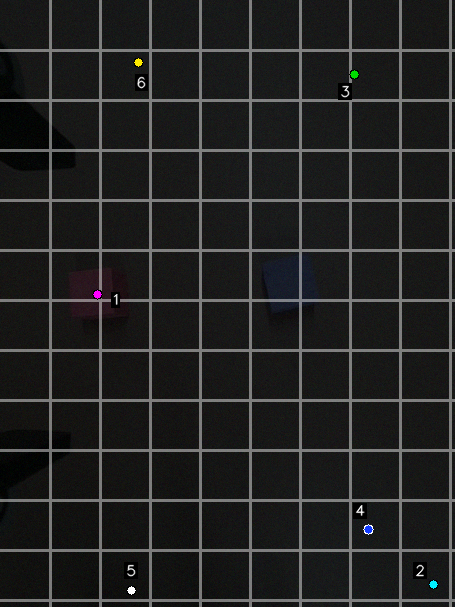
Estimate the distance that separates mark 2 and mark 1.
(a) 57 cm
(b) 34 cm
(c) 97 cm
(a) 57 cm
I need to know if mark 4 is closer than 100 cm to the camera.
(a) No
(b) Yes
(b) Yes
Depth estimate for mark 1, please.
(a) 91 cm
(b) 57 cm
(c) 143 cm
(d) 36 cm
(b) 57 cm
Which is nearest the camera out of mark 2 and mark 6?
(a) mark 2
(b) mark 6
(a) mark 2
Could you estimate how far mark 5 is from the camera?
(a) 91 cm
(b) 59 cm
(b) 59 cm
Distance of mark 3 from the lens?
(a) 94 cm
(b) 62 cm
(b) 62 cm
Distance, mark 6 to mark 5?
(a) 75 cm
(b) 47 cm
(a) 75 cm
